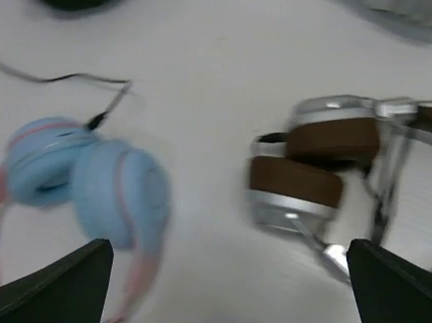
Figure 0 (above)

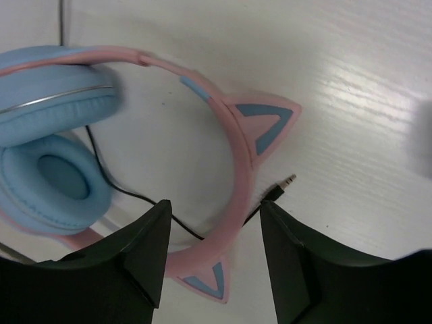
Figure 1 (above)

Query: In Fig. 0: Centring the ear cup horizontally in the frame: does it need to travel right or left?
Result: left
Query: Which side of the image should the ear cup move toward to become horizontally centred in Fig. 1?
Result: right
